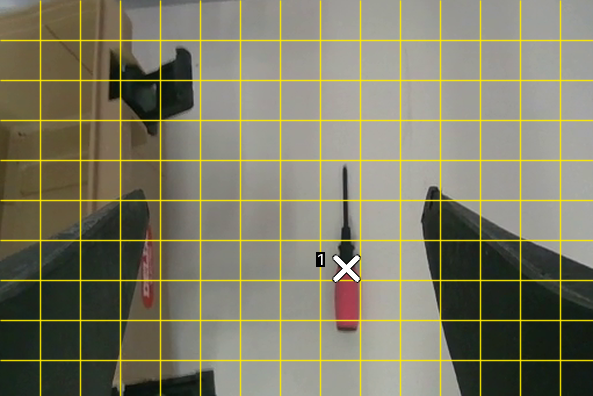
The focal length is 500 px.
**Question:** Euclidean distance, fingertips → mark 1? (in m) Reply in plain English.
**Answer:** The distance separating mark 1 from the fingertips is 0.332m.

